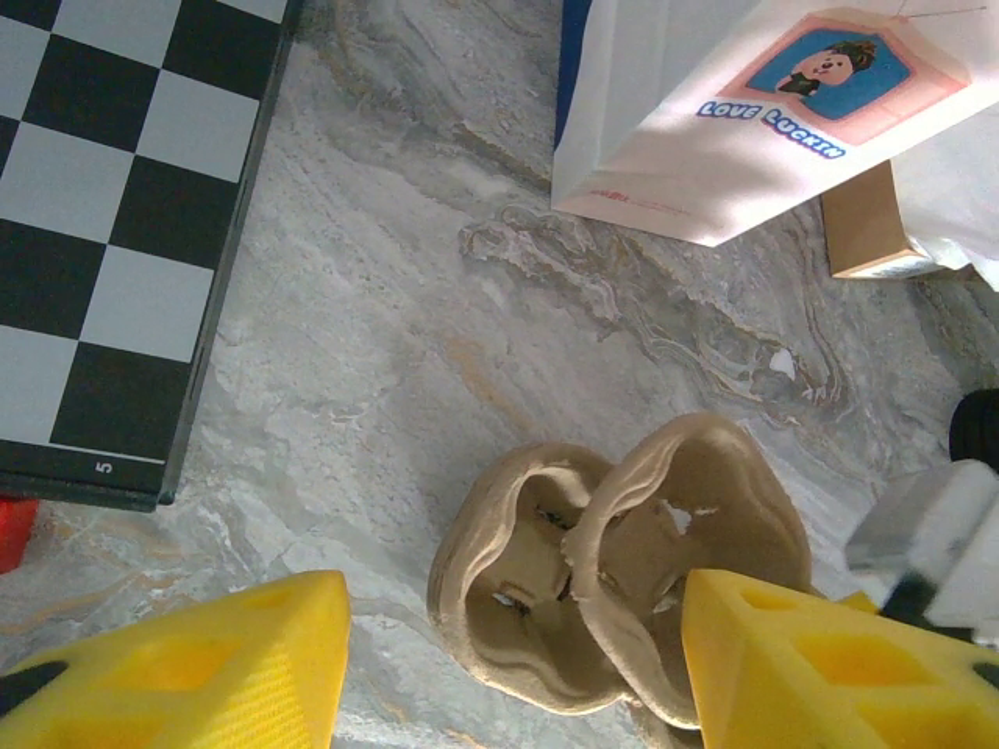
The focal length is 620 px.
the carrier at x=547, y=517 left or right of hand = right
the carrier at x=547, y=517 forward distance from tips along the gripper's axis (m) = 0.18
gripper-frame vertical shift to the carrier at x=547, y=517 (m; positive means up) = -0.12
